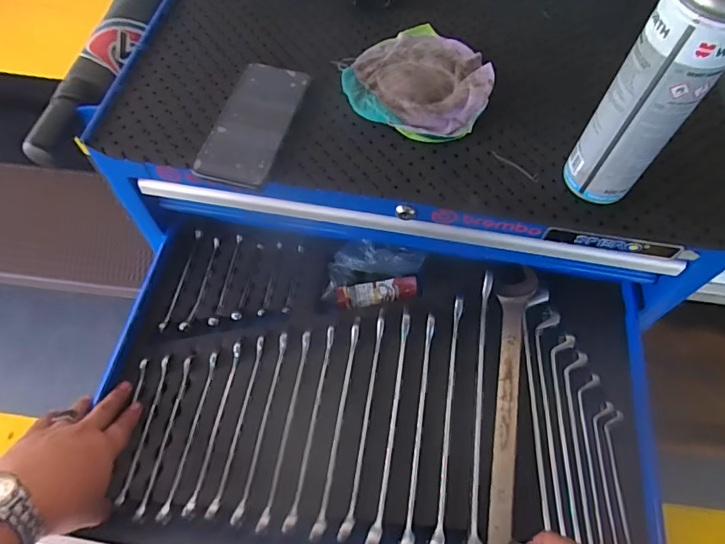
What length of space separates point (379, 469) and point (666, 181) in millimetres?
414

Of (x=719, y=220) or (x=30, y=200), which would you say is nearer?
(x=719, y=220)

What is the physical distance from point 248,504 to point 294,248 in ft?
0.975

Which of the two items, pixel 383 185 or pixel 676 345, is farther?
pixel 676 345

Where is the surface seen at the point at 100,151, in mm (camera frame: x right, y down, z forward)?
(-275, -126, 516)

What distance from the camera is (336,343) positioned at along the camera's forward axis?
1.857 feet

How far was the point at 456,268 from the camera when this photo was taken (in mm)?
596

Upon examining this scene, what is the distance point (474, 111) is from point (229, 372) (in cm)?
38.9

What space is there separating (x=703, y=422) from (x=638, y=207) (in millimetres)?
1186

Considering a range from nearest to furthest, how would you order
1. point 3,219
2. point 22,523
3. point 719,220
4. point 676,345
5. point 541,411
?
1. point 22,523
2. point 719,220
3. point 541,411
4. point 3,219
5. point 676,345

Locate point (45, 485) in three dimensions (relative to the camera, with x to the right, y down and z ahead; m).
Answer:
(-0.244, 0.165, 0.378)

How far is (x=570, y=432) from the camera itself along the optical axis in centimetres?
53.1

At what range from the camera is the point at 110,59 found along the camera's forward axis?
0.597m

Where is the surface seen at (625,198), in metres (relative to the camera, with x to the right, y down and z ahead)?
(0.260, -0.072, 0.485)

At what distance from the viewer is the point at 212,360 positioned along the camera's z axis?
1.823 ft

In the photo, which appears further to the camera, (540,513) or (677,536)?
(677,536)

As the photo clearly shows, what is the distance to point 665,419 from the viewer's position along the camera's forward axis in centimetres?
142.5

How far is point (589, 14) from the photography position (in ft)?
2.073

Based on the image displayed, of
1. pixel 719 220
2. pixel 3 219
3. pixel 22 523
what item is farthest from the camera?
pixel 3 219

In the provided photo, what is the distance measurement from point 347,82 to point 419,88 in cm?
8.3

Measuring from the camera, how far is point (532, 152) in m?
0.513

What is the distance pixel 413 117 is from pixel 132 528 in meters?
0.492

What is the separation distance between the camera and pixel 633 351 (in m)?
0.571
